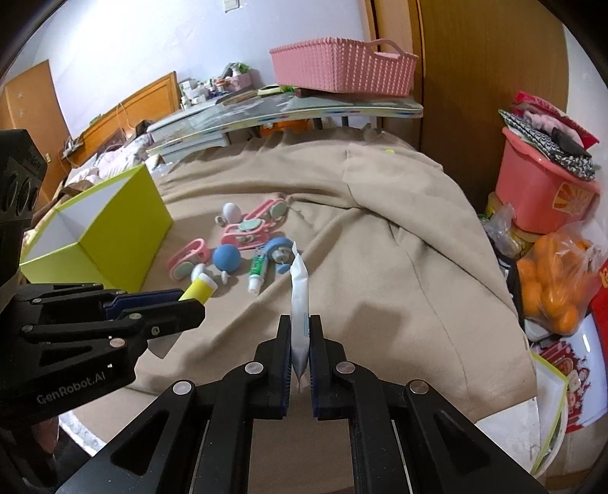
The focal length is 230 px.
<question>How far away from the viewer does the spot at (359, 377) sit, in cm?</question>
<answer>~7.2 cm</answer>
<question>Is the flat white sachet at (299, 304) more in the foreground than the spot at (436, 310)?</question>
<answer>yes</answer>
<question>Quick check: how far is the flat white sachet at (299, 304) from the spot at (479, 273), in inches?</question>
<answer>~6.4 in</answer>
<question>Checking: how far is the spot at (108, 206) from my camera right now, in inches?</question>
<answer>~6.6 in</answer>
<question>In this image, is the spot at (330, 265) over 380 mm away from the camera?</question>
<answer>no</answer>
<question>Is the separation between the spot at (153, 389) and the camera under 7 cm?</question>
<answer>no</answer>
